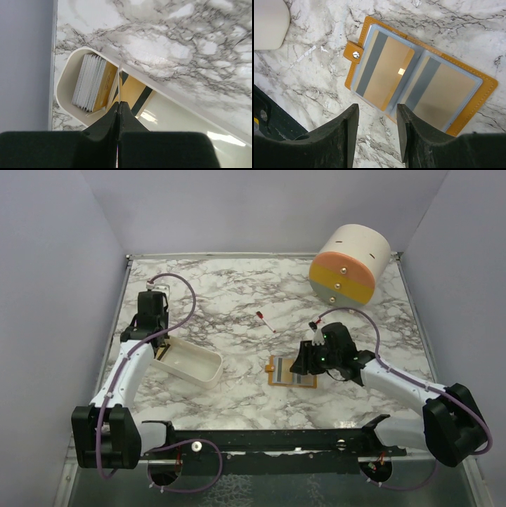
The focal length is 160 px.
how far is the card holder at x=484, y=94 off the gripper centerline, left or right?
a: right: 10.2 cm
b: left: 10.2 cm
a
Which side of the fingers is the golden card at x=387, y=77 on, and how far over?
Right: 1.0 cm
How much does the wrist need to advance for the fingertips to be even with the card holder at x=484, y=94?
0.8 cm
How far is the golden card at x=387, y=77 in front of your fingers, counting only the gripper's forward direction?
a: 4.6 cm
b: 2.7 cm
a
